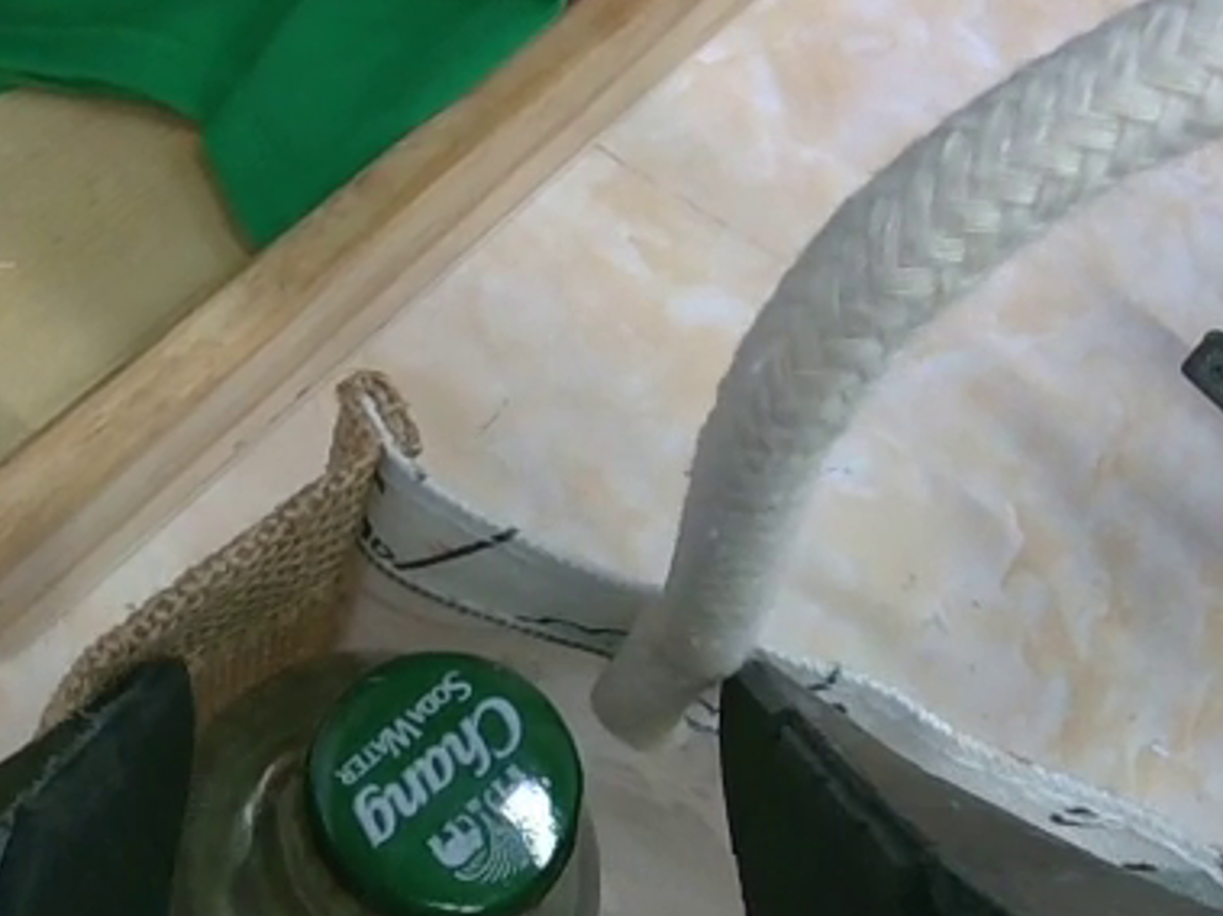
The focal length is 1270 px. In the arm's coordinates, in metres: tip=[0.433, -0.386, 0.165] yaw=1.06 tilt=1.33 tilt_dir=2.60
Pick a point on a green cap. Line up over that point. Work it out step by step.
Green cap: pixel (443, 785)
Going straight down, the gripper lands at: (378, 907)
Offset right in the picture ≈ -0.004 m
Offset up in the picture ≈ -0.019 m (as if seen from straight overhead; perspective puts the point's pixel above the landing spot)
Picture right, in the arm's axes = (cos(yaw), sin(yaw)) = (cos(1.06), sin(1.06)) = (0.489, 0.872)
Picture up, in the arm's axes = (-sin(yaw), cos(yaw)) = (-0.872, 0.489)
Move = offset right × picture right + offset up × picture up = -0.004 × (0.489, 0.872) + (-0.019) × (-0.872, 0.489) = (0.015, -0.013) m
Goal = tip + move = (0.433, -0.386) + (0.015, -0.013) = (0.448, -0.399) m
Length of the move = √(0.015² + (-0.013)²) = 0.01985 m
Lined up before moving (within 0.02 m)? 0.01985 < 0.02, so yes
